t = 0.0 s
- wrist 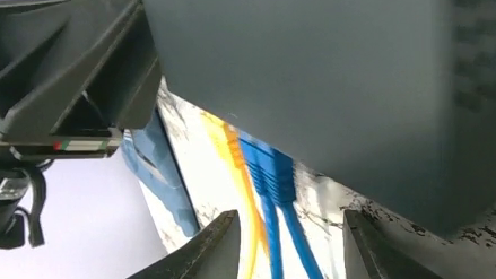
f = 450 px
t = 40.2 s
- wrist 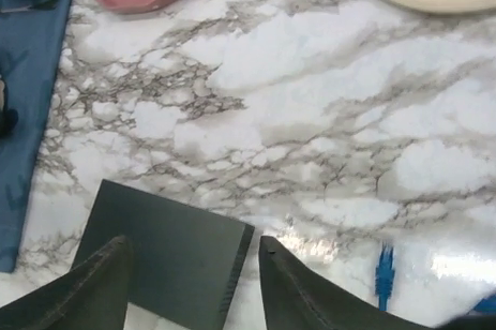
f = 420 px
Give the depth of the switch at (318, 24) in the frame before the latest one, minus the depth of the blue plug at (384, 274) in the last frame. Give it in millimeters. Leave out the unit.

-222

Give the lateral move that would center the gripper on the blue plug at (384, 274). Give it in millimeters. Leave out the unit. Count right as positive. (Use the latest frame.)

135

